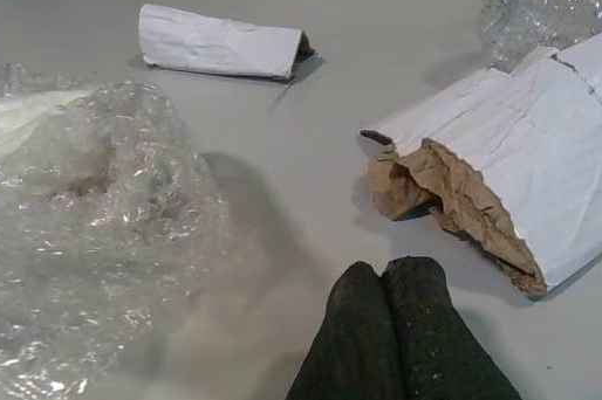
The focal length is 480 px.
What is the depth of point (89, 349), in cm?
12.0
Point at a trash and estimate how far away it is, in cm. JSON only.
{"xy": [189, 41], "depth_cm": 25.3}
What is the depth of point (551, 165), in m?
0.14
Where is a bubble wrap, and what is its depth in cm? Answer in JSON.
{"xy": [97, 214], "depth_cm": 10.9}
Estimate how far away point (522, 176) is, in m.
0.13
